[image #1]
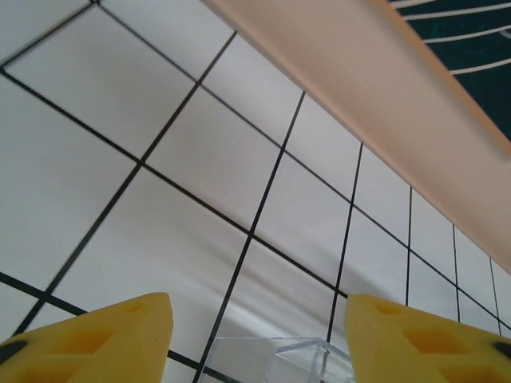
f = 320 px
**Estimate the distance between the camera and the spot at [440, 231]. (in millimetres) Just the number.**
429

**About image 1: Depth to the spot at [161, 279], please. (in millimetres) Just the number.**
202

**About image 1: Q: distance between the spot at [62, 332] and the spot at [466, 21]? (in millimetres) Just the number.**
382

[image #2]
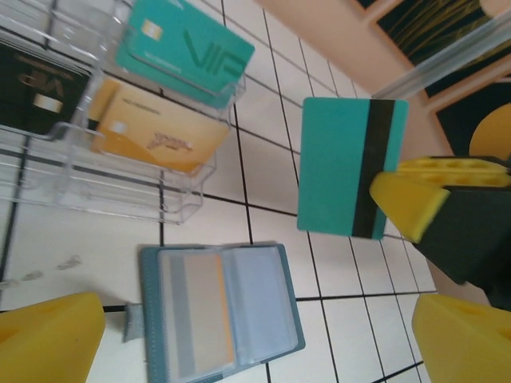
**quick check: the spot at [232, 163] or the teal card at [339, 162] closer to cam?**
teal card at [339, 162]

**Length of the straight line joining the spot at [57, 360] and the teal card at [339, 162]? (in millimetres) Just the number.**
153

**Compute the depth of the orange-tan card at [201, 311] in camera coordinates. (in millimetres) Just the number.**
245

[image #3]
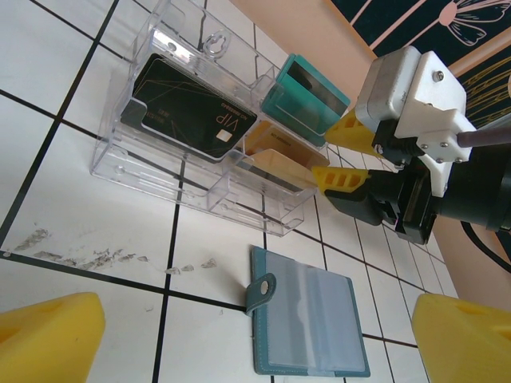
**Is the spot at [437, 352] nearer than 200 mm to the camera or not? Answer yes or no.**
yes

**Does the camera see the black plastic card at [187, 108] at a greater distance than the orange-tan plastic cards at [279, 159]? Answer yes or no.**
no

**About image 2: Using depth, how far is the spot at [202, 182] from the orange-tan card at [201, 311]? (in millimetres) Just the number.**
119

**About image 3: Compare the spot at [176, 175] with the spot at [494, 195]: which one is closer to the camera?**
spot at [494, 195]

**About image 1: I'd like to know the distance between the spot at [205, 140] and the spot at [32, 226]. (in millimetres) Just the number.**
135

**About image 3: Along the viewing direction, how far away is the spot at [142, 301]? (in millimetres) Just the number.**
201

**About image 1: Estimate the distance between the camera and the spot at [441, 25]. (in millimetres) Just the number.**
301

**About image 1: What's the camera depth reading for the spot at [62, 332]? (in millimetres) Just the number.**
69

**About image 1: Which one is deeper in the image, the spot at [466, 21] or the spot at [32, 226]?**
spot at [466, 21]

